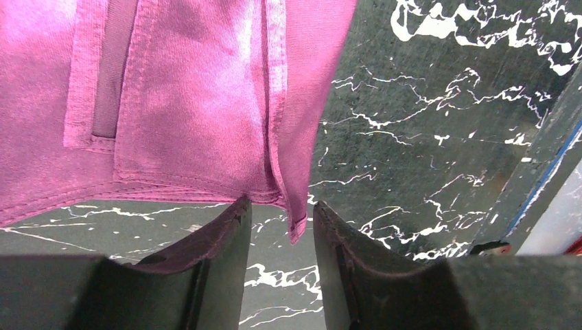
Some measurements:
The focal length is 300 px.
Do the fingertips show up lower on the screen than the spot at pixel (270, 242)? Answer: no
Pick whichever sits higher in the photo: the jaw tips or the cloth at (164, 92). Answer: the cloth at (164, 92)
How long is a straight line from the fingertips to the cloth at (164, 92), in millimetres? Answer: approx 74 millimetres
